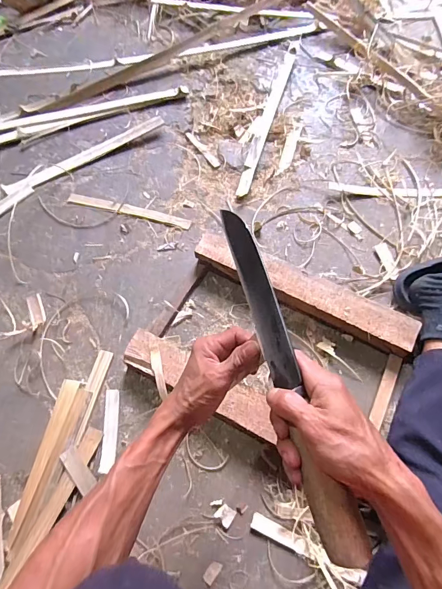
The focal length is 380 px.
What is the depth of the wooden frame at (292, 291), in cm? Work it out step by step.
Edges: (161, 315), (383, 417)
Real span ≈ 39.3 cm
Apparent span = √((383 − 161)² + (417 − 315)²) = 244 px
Distance from the camera = focal length × real span ÷ apparent span = 380 × 39.3 ÷ 244 = 61.2 cm
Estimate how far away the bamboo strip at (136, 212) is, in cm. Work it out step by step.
Edges: (68, 196), (191, 225)
Real span ≈ 24.6 cm
Apparent span = √((191 − 68)² + (225 − 196)²) = 126 px
Distance from the camera = focal length × real span ÷ apparent span = 380 × 24.6 ÷ 126 = 74.2 cm
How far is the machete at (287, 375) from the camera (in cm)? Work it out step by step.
Edges: (221, 210), (356, 569)
Real span ≈ 32.4 cm
Apparent span = √((356 − 221)² + (569 − 210)²) = 384 px
Distance from the camera = focal length × real span ÷ apparent span = 380 × 32.4 ÷ 384 = 32.1 cm
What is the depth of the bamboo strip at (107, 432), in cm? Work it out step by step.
Edges: (114, 389), (106, 474)
Real span ≈ 12.9 cm
Apparent span = √((114 − 106)² + (474 − 389)²) = 85 px
Distance from the camera = focal length × real span ÷ apparent span = 380 × 12.9 ÷ 85 = 57.7 cm
